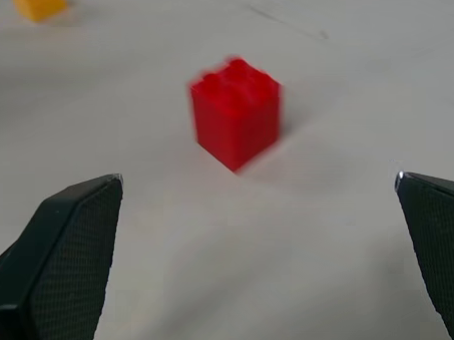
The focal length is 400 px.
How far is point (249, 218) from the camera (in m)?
0.171
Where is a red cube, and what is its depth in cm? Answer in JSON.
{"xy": [237, 109], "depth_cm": 17.1}
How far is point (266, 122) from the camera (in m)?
0.186
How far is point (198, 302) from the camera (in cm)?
13.2
